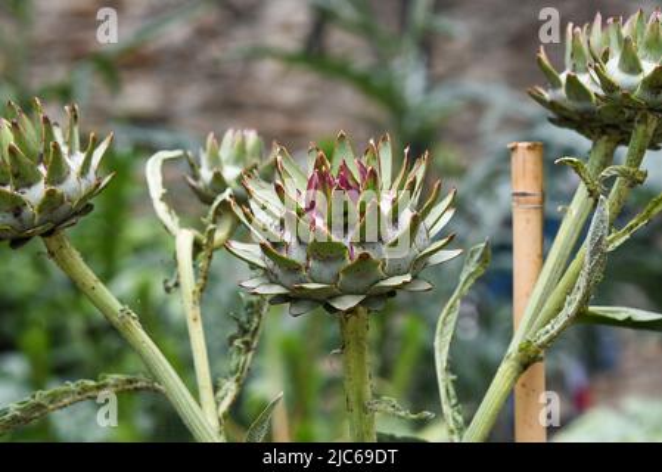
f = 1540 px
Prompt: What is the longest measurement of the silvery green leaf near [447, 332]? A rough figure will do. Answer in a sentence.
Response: At its longest, the silvery green leaf near [447, 332] measures roughly 4 in.

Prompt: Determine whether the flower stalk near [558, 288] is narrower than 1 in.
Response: yes

